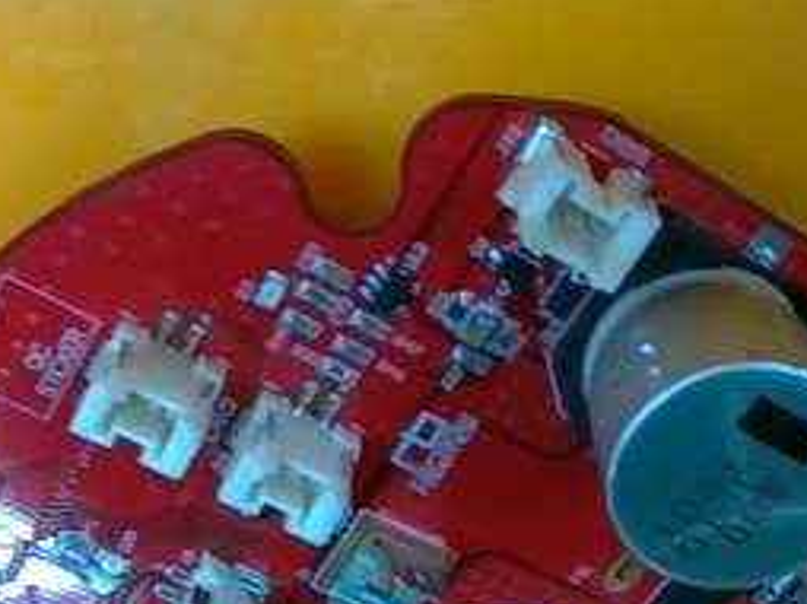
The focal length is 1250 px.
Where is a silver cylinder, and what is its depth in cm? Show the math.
Pixel: (722, 433)
Edge pixels: (676, 278), (775, 577)
Apparent size = √((775 - 676)² + (577 - 278)²) = 315 px
Actual size ≈ 2.0 cm
Distance = focal length · actual size / apparent size = 1250 · 2.0 / 315 = 7.9 cm
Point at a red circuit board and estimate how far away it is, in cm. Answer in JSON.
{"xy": [77, 567], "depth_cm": 9.5}
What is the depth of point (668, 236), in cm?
8.3
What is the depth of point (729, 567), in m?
0.078
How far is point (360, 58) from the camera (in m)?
0.090
